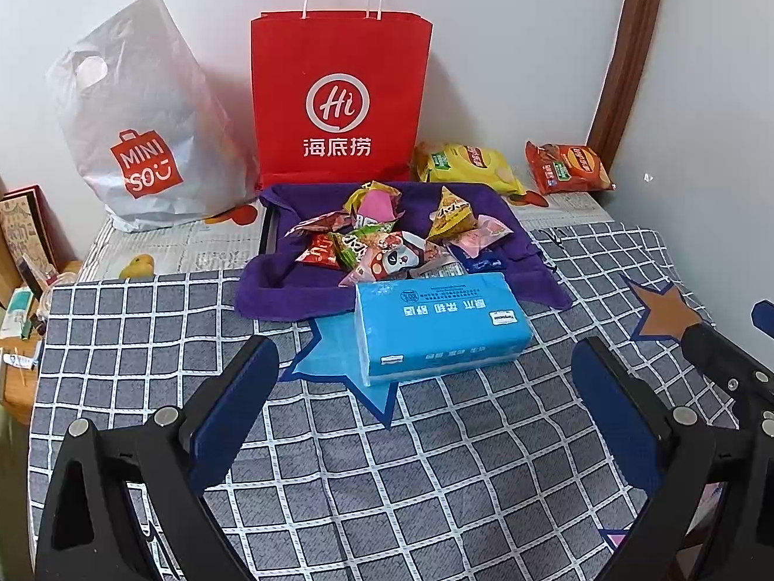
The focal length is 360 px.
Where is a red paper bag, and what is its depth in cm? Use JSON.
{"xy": [338, 82], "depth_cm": 42.4}
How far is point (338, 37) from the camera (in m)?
0.385
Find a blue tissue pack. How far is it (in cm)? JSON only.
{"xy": [436, 326], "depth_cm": 31.2}
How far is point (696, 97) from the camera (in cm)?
49.8
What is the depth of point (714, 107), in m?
0.462
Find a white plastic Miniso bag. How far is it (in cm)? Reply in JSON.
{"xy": [148, 134], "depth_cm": 33.5}
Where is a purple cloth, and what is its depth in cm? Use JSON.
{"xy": [260, 299], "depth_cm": 33.4}
